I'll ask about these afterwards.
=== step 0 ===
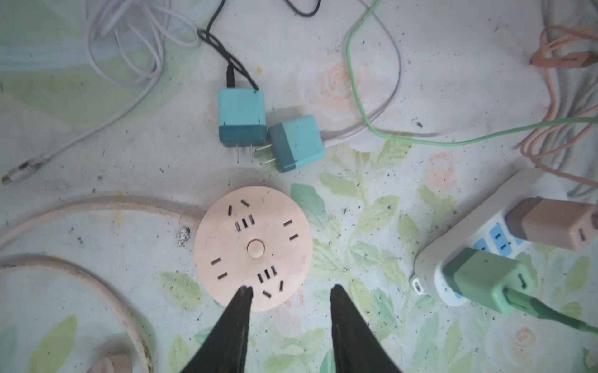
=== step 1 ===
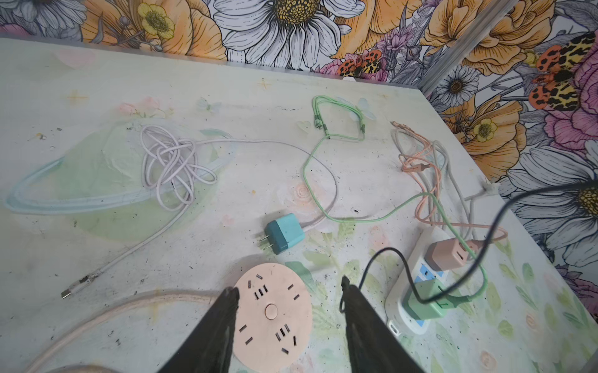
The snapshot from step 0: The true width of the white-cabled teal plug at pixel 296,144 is 5 centimeters.
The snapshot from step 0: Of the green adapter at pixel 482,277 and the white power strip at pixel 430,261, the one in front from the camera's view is the green adapter.
